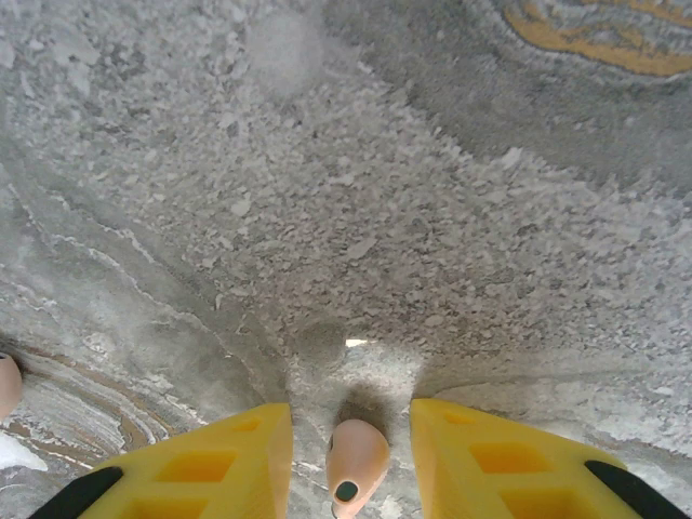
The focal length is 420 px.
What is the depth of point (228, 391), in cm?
9.5
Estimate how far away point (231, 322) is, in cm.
8.8
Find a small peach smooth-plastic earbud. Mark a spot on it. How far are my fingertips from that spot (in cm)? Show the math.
Where the fingertips would meet: at (352, 419), depth ≈ 9.3 cm
Small peach smooth-plastic earbud: at (359, 449), depth ≈ 8.8 cm
Forward = object depth − fingertip depth = 8.8 − 9.3 = -0.5 cm
Right of the fingertips ≈ 0.1 cm
Down from the fingertips ≈ 0.4 cm
Distance = √(forward² + right² + down²) = √((-0.5)² + 0.1² + 0.4²) = 0.6 cm
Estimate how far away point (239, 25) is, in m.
0.065
